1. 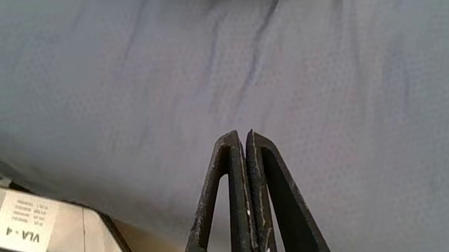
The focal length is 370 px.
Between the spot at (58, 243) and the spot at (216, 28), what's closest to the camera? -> spot at (216, 28)
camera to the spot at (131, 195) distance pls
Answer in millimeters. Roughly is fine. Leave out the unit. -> 401
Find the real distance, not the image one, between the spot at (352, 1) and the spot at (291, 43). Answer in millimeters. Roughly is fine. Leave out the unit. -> 81
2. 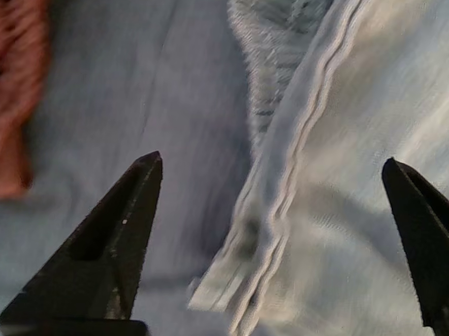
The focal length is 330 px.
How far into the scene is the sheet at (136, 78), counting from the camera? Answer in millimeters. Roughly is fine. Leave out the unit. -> 175
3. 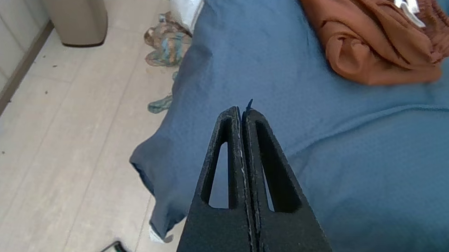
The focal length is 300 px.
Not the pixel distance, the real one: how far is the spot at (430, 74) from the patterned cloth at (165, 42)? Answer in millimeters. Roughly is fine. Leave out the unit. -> 880
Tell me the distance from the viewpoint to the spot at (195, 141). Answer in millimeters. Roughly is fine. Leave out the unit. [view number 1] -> 374
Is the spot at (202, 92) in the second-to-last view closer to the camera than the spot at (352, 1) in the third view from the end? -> Yes.
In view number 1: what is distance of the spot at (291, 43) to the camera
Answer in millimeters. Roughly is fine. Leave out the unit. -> 391
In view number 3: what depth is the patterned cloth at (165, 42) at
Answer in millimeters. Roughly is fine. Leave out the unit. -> 1107
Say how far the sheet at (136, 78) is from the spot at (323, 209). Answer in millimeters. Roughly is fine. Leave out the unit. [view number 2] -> 120
